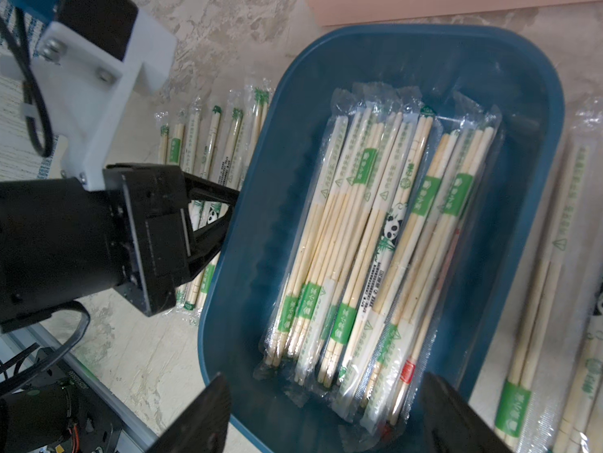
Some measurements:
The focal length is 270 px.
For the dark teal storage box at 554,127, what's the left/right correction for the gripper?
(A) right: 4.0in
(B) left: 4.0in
A
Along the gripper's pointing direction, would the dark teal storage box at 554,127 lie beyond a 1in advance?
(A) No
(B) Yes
B
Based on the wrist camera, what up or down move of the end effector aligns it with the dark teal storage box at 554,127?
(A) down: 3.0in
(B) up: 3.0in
B
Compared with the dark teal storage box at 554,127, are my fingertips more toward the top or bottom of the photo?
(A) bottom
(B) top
A
